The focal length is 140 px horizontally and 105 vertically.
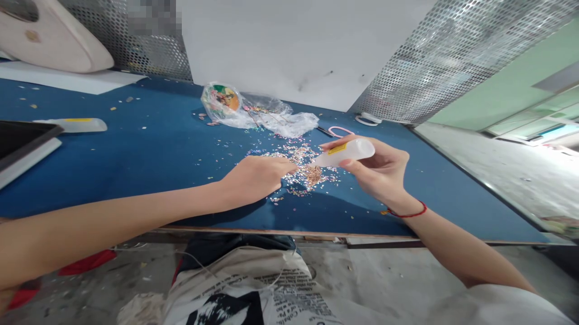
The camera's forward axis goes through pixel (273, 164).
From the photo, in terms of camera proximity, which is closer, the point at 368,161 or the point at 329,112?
the point at 368,161

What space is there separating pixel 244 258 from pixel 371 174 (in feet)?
1.190

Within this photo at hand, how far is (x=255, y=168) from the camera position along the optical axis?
0.176 meters

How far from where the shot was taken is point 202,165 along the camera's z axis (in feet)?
0.848

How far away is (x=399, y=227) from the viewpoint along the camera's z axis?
0.245 meters

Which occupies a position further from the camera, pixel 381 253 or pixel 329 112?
pixel 381 253

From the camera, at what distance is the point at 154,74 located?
1.654ft

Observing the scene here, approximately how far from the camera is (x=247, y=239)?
40.2 cm

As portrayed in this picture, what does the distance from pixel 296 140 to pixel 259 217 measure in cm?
25.8

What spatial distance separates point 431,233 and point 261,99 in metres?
0.592

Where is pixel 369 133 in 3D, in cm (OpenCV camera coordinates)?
(34.5, -14.6, 51.4)

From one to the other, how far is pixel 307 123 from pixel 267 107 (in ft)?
0.611

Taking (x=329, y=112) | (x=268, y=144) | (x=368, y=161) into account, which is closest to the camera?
(x=368, y=161)

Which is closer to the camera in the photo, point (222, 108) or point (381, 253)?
point (222, 108)

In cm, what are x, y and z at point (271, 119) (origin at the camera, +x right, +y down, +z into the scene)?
(-0.5, -17.3, 42.4)

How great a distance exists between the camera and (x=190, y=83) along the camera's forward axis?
1.732 ft

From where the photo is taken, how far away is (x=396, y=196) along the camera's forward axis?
0.595ft

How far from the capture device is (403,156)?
167 mm

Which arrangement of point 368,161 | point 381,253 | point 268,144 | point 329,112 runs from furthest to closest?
point 381,253 → point 329,112 → point 268,144 → point 368,161

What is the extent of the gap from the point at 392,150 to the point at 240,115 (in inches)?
14.17

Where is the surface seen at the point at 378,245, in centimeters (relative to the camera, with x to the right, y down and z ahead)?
(80.0, 82.1, 109.6)

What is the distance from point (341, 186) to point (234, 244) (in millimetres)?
328

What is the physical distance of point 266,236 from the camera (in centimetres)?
41.5
